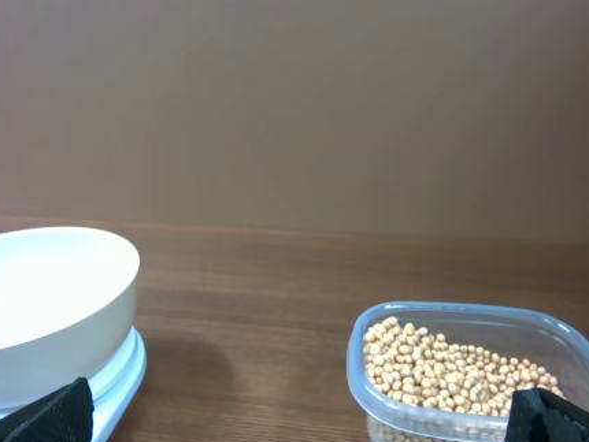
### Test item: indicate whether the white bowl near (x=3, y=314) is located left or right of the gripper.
left

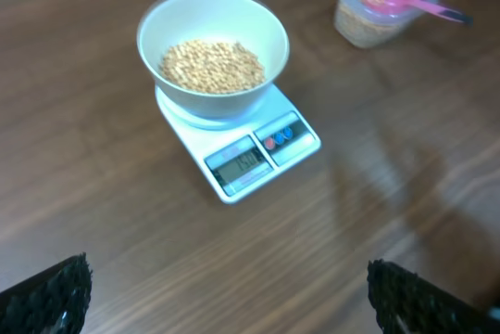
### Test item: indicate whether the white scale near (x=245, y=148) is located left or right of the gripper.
right

